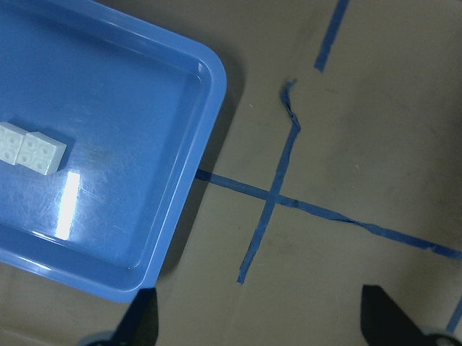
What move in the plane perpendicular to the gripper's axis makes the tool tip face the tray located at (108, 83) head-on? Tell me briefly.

Jog 13.5 cm to the left and 13.1 cm up.

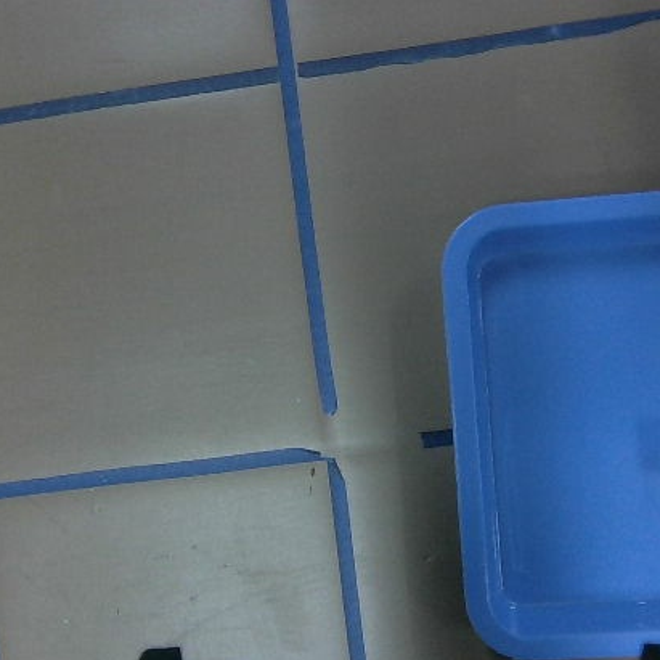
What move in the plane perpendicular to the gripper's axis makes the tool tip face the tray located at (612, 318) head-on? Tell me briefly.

Jog 14.5 cm to the right and 6.7 cm up.

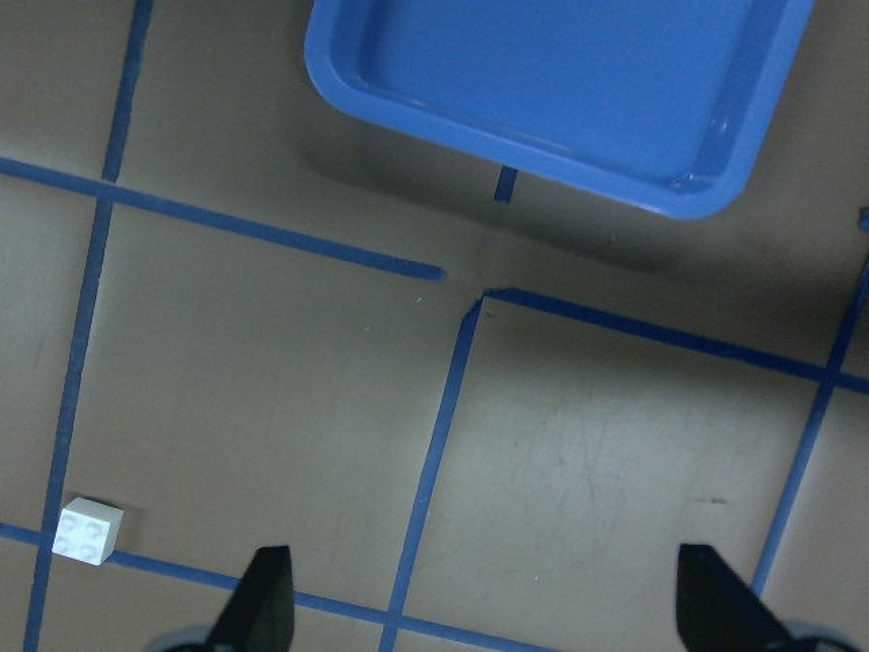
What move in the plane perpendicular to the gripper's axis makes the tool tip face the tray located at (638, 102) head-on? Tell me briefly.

Jog 11.1 cm to the right and 17.2 cm up.

